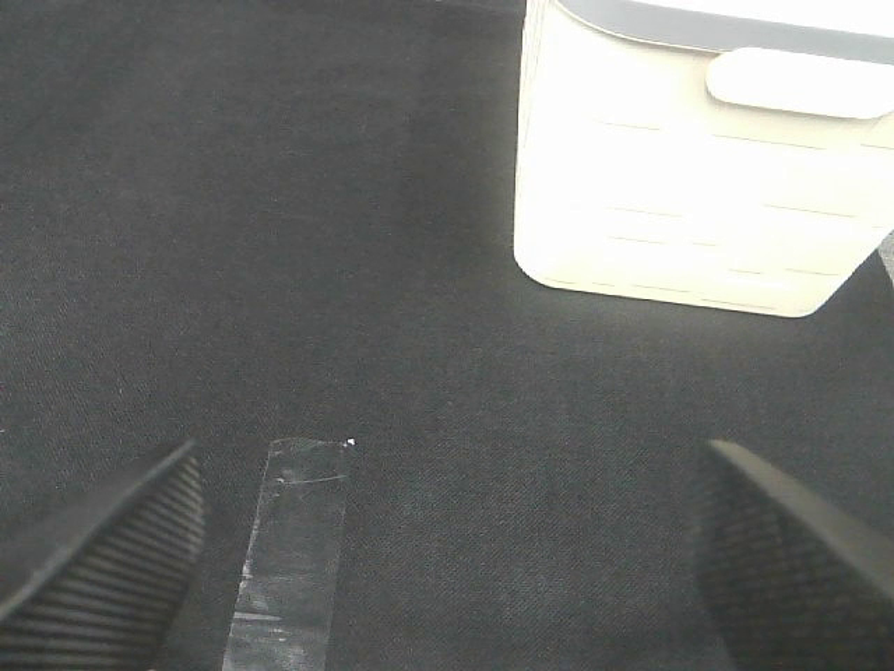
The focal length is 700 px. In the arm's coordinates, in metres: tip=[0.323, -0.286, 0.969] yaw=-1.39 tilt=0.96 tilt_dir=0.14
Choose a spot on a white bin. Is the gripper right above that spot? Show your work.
White bin: pixel (699, 183)
Going straight down, the gripper lands: below the picture
Gap right in the picture ≈ 0.149 m
Gap up in the picture ≈ 0.225 m
Picture right, in the arm's axes = (cos(yaw), sin(yaw)) = (cos(-1.39), sin(-1.39)) = (0.180, -0.984)
Picture up, in the arm's axes = (-sin(yaw), cos(yaw)) = (0.984, 0.180)
Move = gap right * picture right + gap up * picture up = 0.149 * (0.180, -0.984) + 0.225 * (0.984, 0.180) = (0.248, -0.106) m
Target = tip + move = (0.323, -0.286) + (0.248, -0.106) = (0.571, -0.392) m
Length of the move = sqrt(0.248^2 + (-0.106)^2) = 0.270 m
Lined up (within 0.02 m)? 0.270 >= 0.02, so no
